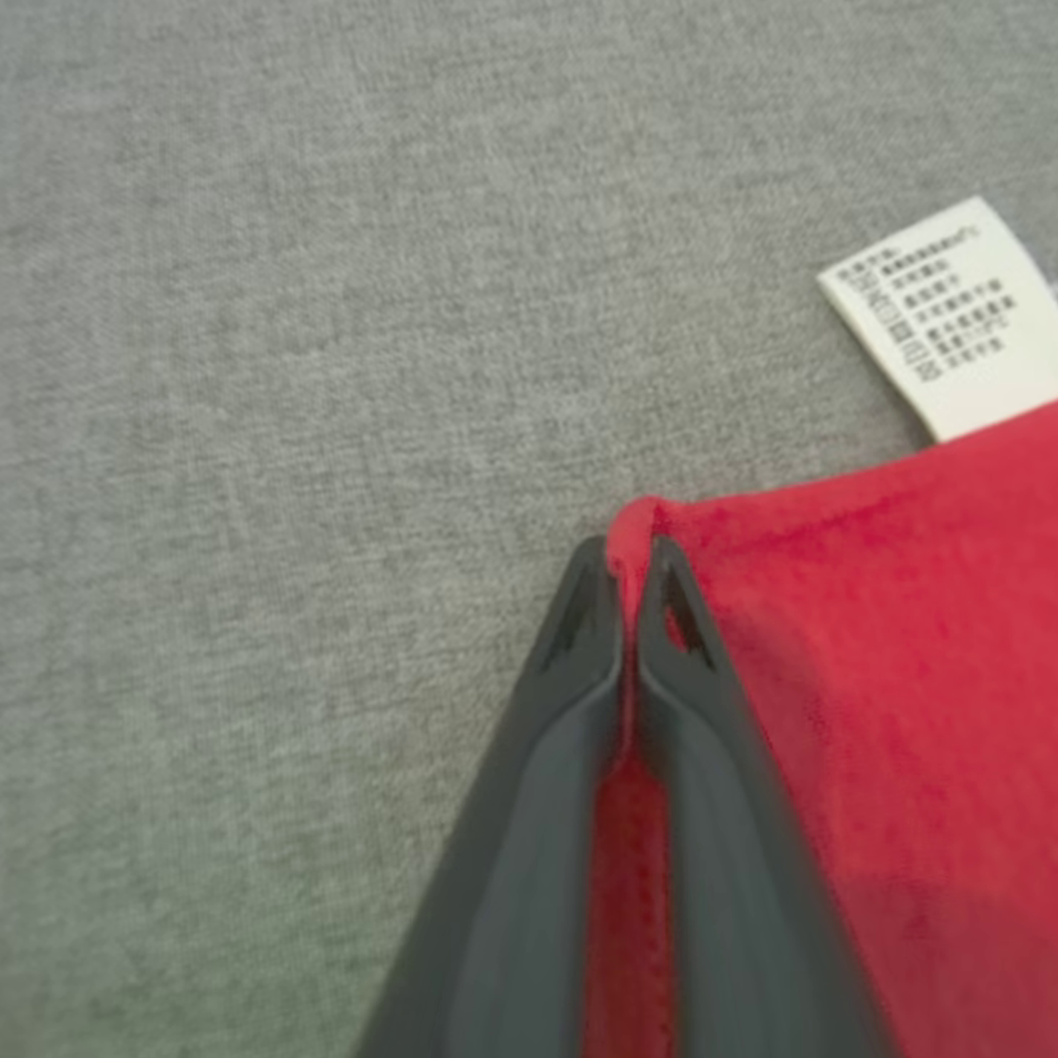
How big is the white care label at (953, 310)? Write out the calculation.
Actual span: about 2.9 cm
Edges: (911, 226), (1007, 418)
Span in pixels = sqrt((1007 - 911)^2 + (418 - 226)^2) = 215 px
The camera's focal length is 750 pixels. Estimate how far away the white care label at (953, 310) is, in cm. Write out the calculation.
Depth = focal length * actual span / span in pixels = 750 * 2.9 / 215 = 10.1 cm
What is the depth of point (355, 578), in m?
0.089
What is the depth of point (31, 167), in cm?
10.5
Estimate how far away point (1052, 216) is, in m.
0.105
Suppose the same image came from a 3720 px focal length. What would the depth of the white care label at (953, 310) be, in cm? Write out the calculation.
Depth = focal length * actual span / span in pixels = 3720 * 2.9 / 215 = 50.2 cm
